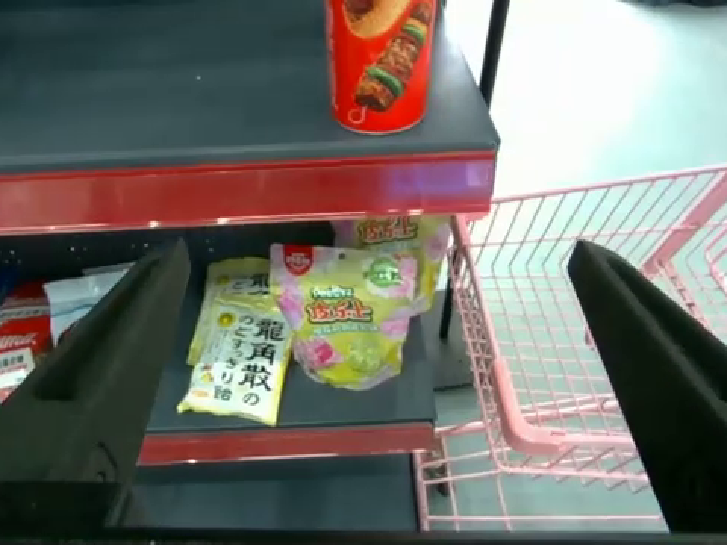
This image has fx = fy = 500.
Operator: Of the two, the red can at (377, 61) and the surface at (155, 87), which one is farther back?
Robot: The surface at (155, 87).
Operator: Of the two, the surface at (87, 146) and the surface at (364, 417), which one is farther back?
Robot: The surface at (364, 417).
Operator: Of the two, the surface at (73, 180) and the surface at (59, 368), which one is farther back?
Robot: The surface at (73, 180).
